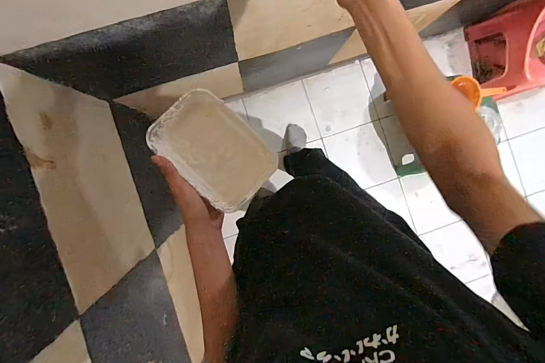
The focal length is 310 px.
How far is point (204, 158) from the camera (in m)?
0.46
